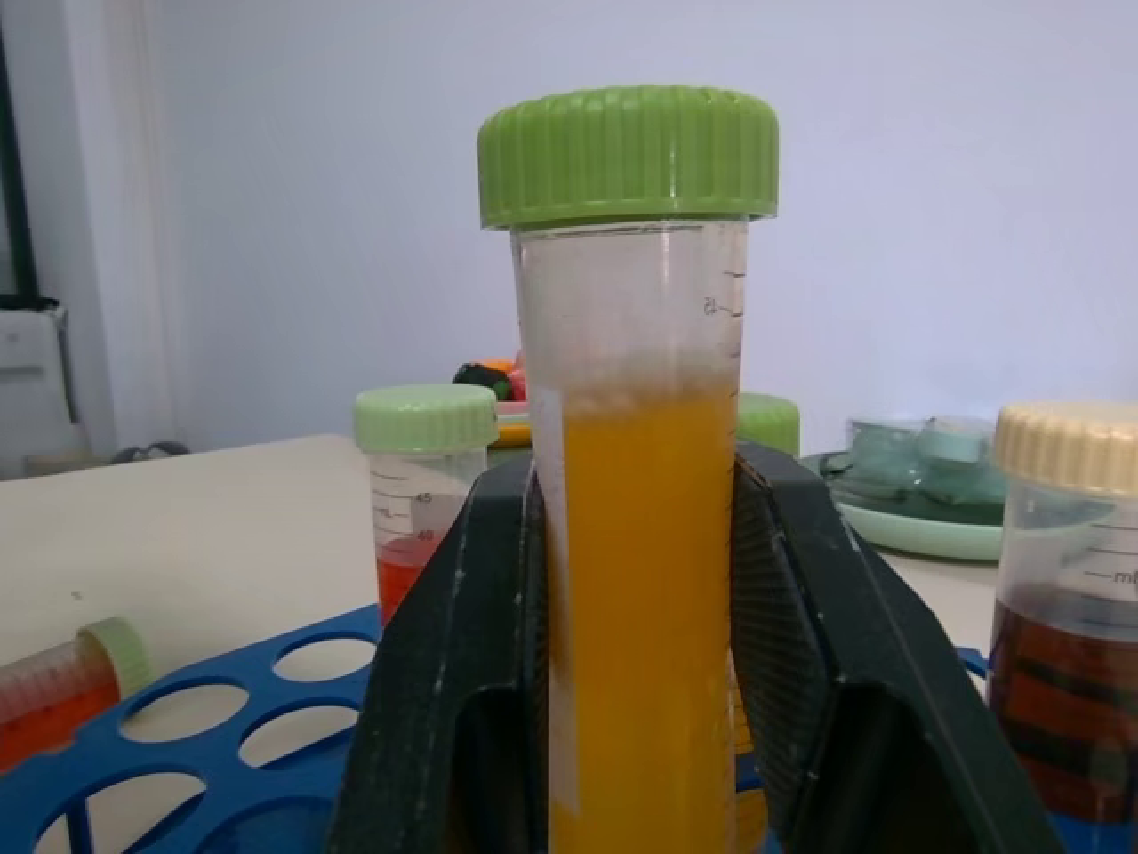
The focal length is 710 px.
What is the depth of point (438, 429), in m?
0.163
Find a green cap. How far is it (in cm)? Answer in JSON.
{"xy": [623, 152], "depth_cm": 6.5}
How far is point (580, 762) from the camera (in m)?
0.084
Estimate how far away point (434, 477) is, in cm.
16.6
